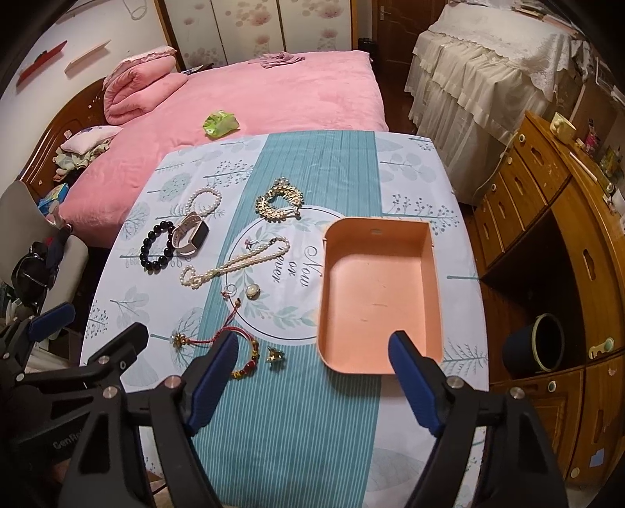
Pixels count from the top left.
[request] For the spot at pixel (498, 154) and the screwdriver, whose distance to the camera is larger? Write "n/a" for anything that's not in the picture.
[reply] n/a
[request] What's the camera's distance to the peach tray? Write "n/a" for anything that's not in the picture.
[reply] 11.3in
